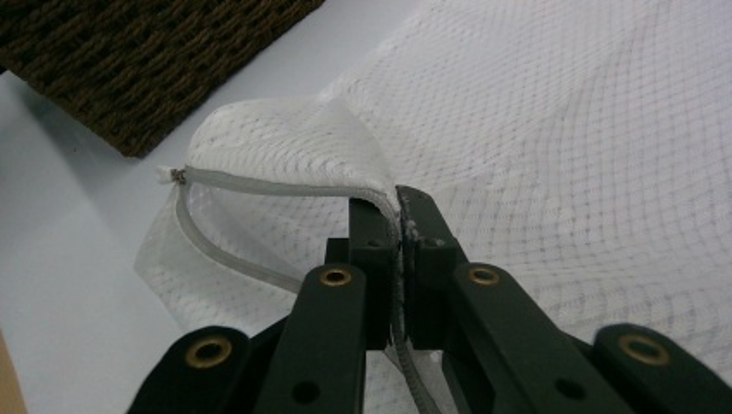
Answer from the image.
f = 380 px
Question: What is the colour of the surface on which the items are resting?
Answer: The items are resting on a plain white surface.

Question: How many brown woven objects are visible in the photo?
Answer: There is one brown woven object visible.

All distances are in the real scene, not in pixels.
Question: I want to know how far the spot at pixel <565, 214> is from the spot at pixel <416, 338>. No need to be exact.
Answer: 5 inches

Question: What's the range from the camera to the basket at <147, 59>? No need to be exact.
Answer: 10 inches

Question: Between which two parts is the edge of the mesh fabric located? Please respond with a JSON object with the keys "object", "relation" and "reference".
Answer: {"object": "edge of the mesh fabric", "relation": "between", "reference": "the two black gripper fingers"}

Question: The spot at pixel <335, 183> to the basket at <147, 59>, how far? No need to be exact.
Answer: 8 inches

